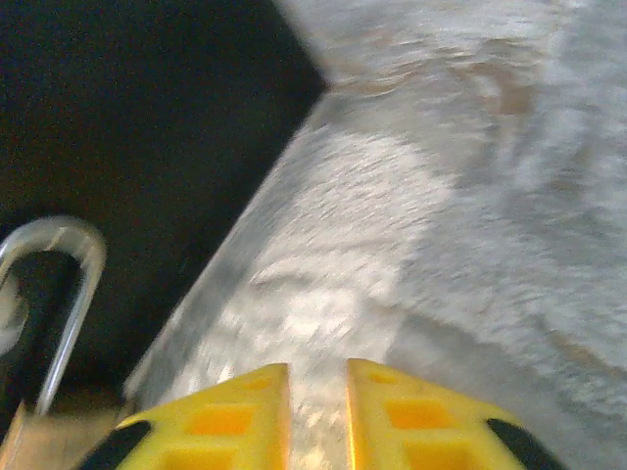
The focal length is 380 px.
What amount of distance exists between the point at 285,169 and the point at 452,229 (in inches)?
2.47

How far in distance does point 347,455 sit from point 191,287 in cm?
7.7

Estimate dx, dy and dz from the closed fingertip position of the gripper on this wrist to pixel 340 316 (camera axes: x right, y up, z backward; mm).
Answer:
(6, 12, -15)

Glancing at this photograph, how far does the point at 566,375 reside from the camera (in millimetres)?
81

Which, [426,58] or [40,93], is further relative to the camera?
[426,58]

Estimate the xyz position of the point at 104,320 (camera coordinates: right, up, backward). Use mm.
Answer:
(-64, -26, -116)

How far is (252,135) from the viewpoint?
0.409 feet

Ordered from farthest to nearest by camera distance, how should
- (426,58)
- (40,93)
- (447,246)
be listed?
(426,58) → (447,246) → (40,93)

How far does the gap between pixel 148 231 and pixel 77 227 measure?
2.0 cm

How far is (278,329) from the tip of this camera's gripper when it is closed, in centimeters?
2.7

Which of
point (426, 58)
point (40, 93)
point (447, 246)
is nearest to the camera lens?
point (40, 93)

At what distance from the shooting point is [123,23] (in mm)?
83

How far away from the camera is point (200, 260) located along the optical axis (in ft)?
0.44

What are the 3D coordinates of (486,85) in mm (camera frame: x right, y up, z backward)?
(51, 44, -113)

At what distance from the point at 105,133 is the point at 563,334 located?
0.12 m

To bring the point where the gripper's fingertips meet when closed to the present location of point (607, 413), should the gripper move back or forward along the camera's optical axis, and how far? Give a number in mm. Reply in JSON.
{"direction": "back", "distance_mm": 18}

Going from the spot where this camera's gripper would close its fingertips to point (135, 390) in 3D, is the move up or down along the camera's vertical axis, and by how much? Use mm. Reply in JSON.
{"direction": "down", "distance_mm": 19}

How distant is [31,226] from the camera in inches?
3.41

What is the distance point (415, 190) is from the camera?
11.2 cm

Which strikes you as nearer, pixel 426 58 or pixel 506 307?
pixel 506 307

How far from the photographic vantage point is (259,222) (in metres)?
0.14

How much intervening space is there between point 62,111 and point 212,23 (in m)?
0.04

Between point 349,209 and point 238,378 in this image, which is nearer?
point 238,378

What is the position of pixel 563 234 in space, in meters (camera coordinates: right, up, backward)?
(0.059, 0.000, -0.090)

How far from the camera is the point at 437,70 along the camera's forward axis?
123 mm

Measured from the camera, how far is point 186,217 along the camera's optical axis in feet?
0.40
